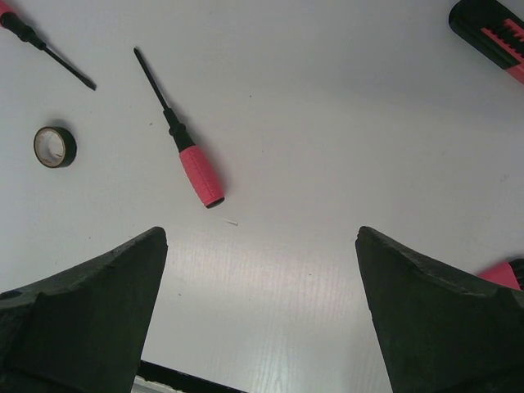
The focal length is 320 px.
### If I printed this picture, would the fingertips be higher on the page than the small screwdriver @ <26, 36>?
No.

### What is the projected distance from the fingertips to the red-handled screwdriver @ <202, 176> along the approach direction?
Around 106mm.

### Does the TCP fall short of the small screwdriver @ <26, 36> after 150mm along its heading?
Yes.

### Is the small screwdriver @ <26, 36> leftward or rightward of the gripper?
Left.

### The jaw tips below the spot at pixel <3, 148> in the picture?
Yes.

